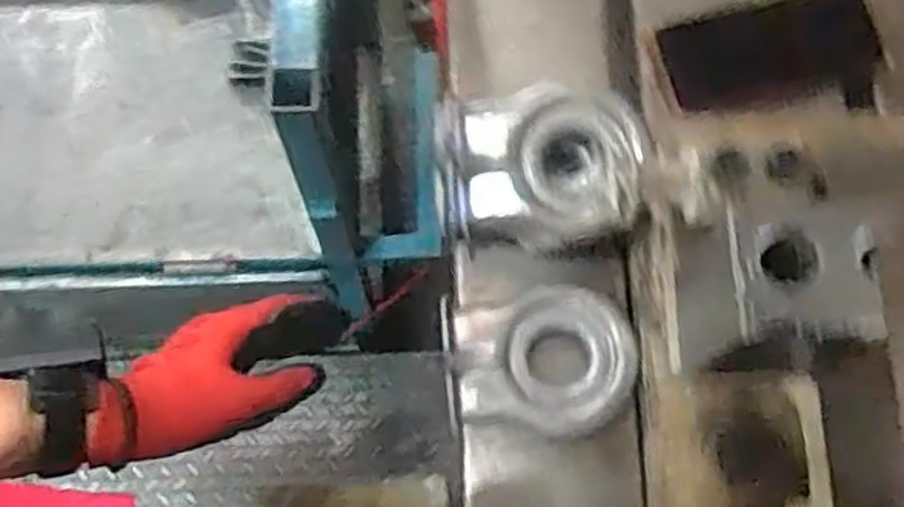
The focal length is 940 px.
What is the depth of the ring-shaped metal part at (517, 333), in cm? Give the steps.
Endpoints: (452, 361), (637, 361)
Actual span: about 12.0 cm
Span in pixels = 637 - 452 = 185 px
Depth = focal length * actual span / span in pixels = 940 * 12.0 / 185 = 61.0 cm
